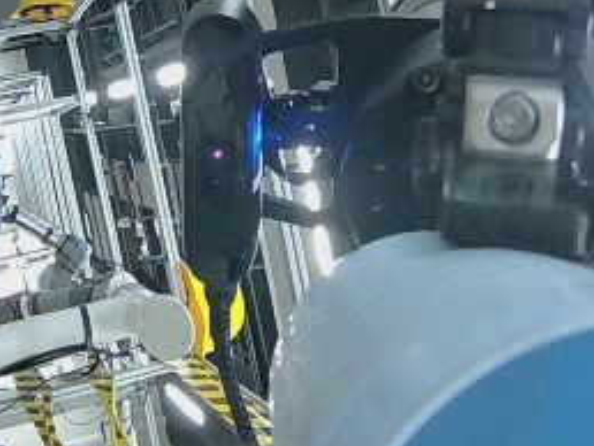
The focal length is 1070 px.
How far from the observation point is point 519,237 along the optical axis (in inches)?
7.55

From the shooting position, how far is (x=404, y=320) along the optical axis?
0.514 feet

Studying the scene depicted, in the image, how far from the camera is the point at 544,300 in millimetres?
146

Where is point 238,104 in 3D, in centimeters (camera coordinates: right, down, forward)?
(-1.7, -3.5, 31.3)

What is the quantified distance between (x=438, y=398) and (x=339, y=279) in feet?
0.220

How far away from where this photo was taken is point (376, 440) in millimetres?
133

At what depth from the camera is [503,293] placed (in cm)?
15.3

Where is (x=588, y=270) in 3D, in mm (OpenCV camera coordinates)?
(43, 7, 164)

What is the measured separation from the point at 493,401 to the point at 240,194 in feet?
0.452

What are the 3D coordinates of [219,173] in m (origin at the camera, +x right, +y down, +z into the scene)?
(-0.023, -0.015, 0.318)

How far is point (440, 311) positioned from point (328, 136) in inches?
6.58

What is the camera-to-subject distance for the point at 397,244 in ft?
0.663

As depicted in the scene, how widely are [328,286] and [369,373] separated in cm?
5.0

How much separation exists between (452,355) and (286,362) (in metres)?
0.058

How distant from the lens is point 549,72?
20.2cm

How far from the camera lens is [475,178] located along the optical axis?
194mm

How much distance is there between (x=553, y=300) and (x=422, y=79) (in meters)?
0.143

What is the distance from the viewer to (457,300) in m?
0.156
